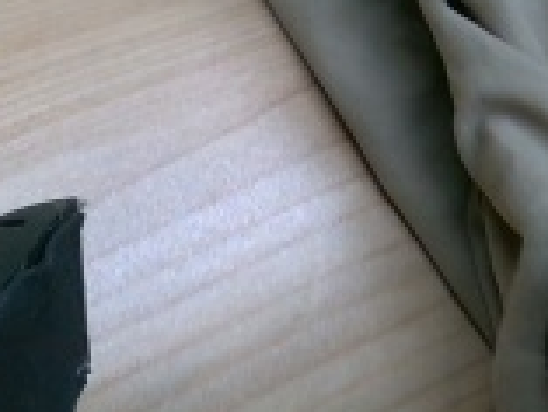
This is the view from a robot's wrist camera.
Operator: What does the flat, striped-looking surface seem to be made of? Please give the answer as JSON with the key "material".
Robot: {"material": "wood or wood-effect laminate"}
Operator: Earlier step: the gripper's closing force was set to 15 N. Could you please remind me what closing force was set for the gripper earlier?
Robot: The gripper's closing force was set to 15 N.
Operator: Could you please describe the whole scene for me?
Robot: The view looks closely down at a pale surface with a wood-grain pattern and a soft patch of reflected light. A crumpled, greyish-beige item with folds runs along the right side. A dark, rough-edged object, possibly part of the gripper, juts in at the lower left.
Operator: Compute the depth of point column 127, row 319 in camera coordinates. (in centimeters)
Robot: 12.6 centimeters
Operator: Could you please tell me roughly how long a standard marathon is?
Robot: About 42.2 kilometres.
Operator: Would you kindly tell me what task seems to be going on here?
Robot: The gripper may be about to handle the soft, folded item on the right, though the photo doesn't make the task certain.
